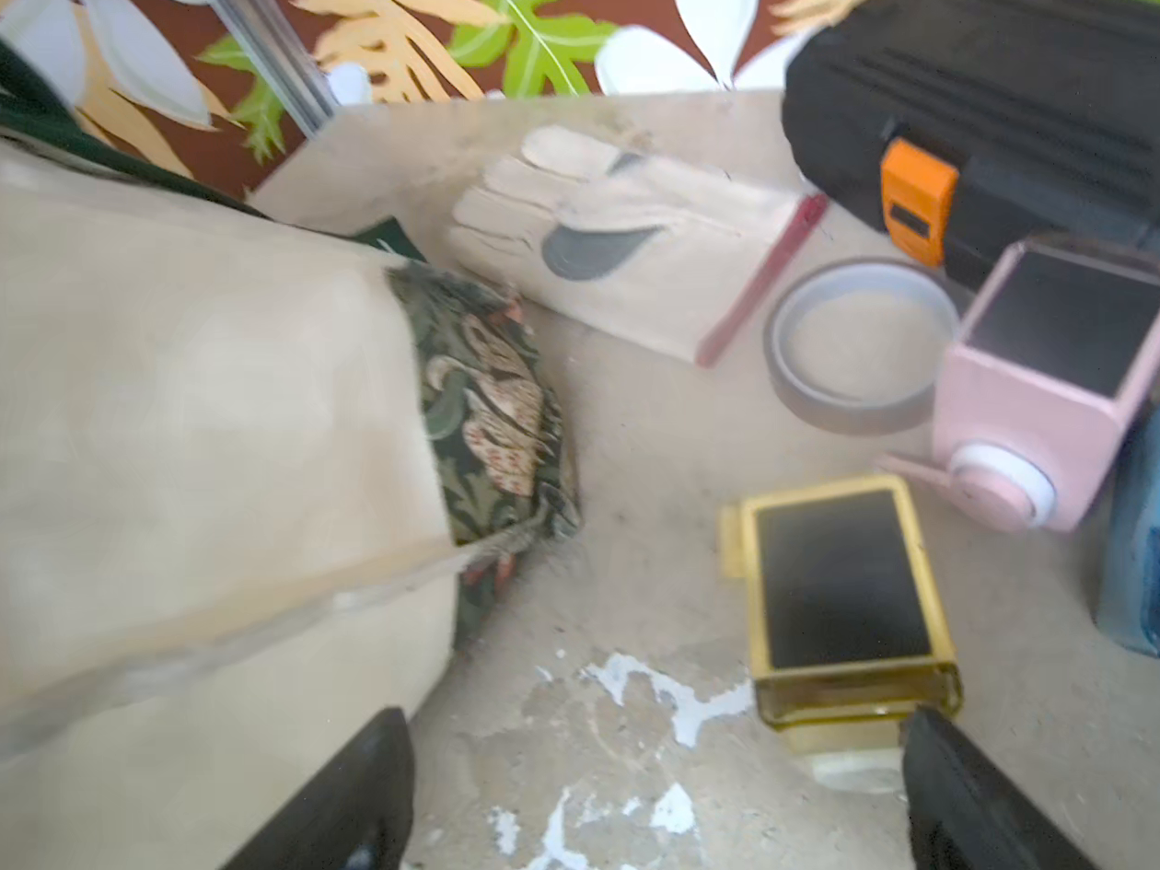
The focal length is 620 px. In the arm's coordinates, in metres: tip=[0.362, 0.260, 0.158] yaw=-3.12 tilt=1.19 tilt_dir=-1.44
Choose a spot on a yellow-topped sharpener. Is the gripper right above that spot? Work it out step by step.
Yellow-topped sharpener: pixel (850, 636)
Going straight down, the gripper lands at: (771, 860)
Gap right in the picture ≈ 0.034 m
Gap up in the picture ≈ 0.033 m
Picture right, in the arm's axes = (cos(yaw), sin(yaw)) = (cos(-3.12), sin(-3.12)) = (-1.000, -0.022)
Picture up, in the arm's axes = (-sin(yaw), cos(yaw)) = (0.022, -1.000)
Move = gap right × picture right + gap up × picture up = 0.034 × (-1.000, -0.022) + 0.033 × (0.022, -1.000) = (-0.033, -0.034) m
New position = tip + move = (0.362, 0.260) + (-0.033, -0.034) = (0.329, 0.226) m
Distance to move = √((-0.033)² + (-0.034)²) = 0.047 m
Lined up (within 0.02 m)? 0.047 ≥ 0.02, so no
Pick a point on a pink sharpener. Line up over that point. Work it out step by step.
Pink sharpener: pixel (1058, 349)
Going straight down, the gripper lands at: (771, 860)
Gap right in the picture ≈ 0.108 m
Gap up in the picture ≈ 0.108 m
Picture right, in the arm's axes = (cos(yaw), sin(yaw)) = (cos(-3.12), sin(-3.12)) = (-1.000, -0.022)
Picture up, in the arm's axes = (-sin(yaw), cos(yaw)) = (0.022, -1.000)
Move = gap right × picture right + gap up × picture up = 0.108 × (-1.000, -0.022) + 0.108 × (0.022, -1.000) = (-0.106, -0.110) m
New position = tip + move = (0.362, 0.260) + (-0.106, -0.110) = (0.256, 0.150) m
Distance to move = √((-0.106)² + (-0.110)²) = 0.153 m
Lined up already (within 0.02 m)? 0.153 ≥ 0.02, so no
